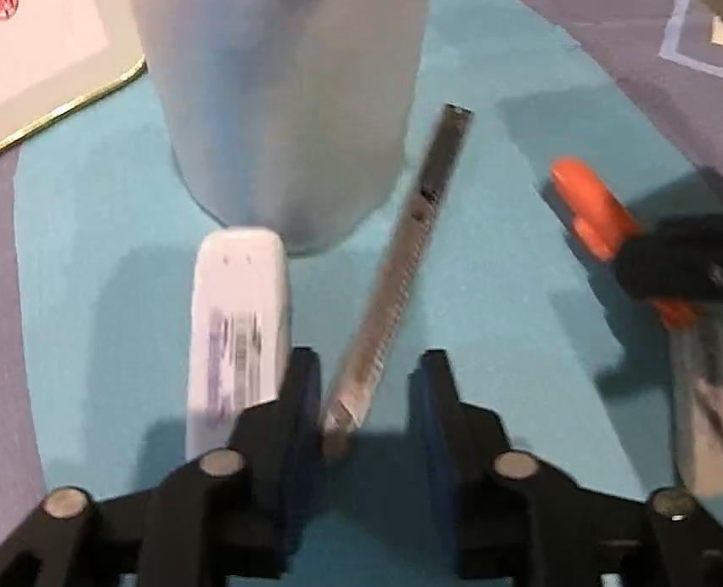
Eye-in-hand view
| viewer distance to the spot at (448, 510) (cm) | 8.1 |
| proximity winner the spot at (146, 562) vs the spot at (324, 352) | spot at (146, 562) |
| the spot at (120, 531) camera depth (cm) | 7.1 |
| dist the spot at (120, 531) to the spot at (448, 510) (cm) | 5.3 |
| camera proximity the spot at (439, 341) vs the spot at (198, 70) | spot at (198, 70) |
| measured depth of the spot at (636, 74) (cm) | 20.9 |
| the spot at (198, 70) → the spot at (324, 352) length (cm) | 7.9 |
